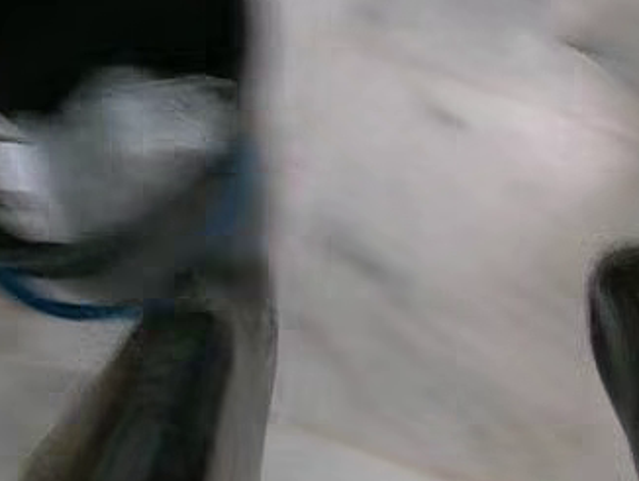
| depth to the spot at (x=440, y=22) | 83.1 centimetres |
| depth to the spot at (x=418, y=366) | 71.3 centimetres |
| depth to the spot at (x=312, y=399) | 70.8 centimetres |
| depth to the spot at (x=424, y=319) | 73.1 centimetres |
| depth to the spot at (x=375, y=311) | 73.4 centimetres |
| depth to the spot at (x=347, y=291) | 74.2 centimetres |
